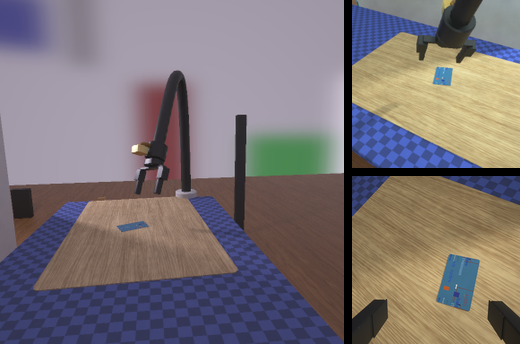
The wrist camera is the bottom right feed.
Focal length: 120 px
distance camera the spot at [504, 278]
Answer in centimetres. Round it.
about 20 centimetres

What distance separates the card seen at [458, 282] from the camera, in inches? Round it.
about 8 inches

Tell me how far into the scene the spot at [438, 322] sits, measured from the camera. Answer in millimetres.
about 194 millimetres

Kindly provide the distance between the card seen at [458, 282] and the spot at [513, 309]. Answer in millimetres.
about 87 millimetres

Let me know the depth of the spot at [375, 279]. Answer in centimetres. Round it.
about 24 centimetres

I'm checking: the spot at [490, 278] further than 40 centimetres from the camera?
no

